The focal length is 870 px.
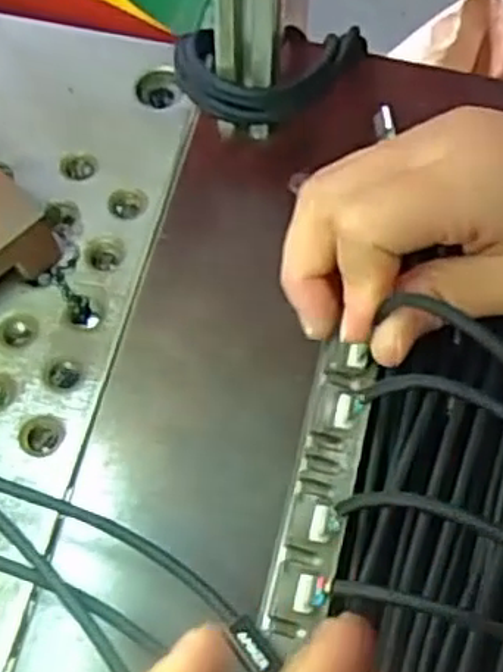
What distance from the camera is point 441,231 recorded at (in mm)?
248

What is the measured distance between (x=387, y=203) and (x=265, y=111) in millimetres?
101

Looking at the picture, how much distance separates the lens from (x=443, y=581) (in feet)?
0.853

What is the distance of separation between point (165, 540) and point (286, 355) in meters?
0.076

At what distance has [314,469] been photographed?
10.58 inches

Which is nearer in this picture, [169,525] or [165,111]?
[169,525]

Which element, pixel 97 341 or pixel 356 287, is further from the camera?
pixel 97 341

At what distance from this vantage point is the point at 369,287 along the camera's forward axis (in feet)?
0.846

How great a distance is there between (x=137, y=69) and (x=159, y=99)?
0.048 ft

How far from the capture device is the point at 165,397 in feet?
0.980

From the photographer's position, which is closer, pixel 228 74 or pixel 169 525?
pixel 169 525

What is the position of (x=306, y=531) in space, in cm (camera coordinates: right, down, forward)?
(1.7, 5.9, 25.8)

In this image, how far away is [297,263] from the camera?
0.277m

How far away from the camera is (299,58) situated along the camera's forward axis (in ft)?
1.219

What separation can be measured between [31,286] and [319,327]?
0.357ft

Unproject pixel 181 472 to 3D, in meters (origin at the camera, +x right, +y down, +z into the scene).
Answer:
(-0.023, 0.046, 0.285)

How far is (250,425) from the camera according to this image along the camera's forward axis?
0.954 feet

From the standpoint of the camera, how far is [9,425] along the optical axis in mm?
294

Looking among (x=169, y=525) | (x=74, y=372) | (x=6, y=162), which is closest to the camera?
(x=169, y=525)

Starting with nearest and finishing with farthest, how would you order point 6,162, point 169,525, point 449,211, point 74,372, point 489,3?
1. point 449,211
2. point 169,525
3. point 74,372
4. point 6,162
5. point 489,3

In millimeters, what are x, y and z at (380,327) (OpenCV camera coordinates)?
(39, -2, 267)

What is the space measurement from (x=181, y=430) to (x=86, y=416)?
3.4 centimetres

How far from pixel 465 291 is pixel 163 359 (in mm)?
105
